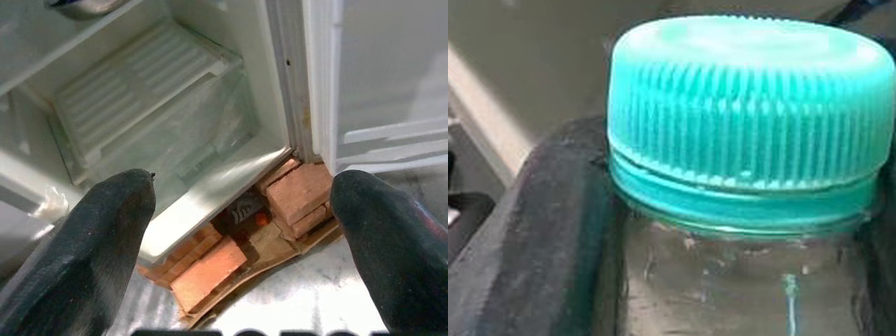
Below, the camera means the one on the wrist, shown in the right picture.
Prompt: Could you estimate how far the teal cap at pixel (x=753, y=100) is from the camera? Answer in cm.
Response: 6.7

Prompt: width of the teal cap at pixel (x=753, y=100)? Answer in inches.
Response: 1.2

